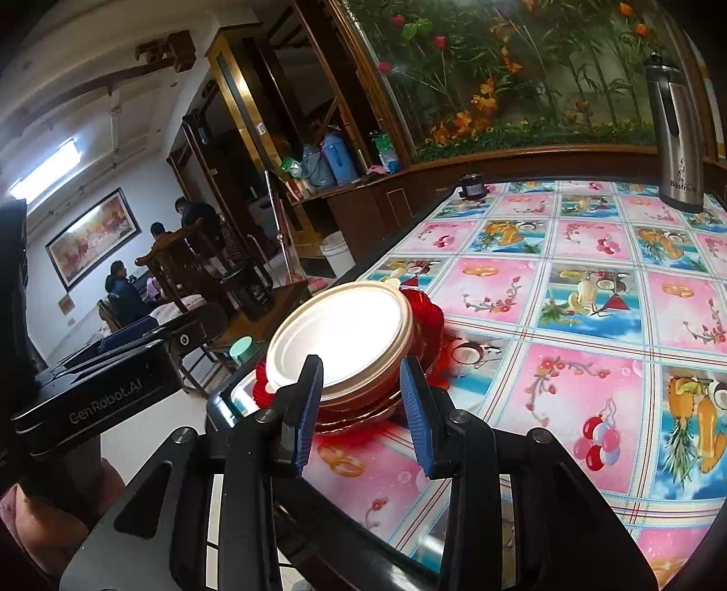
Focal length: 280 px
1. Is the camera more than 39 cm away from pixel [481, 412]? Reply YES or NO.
NO
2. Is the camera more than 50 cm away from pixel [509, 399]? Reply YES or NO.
NO
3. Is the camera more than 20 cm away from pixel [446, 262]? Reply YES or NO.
YES
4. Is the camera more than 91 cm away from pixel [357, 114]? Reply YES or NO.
YES
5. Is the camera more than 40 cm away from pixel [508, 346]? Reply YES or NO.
NO
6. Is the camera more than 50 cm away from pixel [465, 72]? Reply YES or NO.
YES
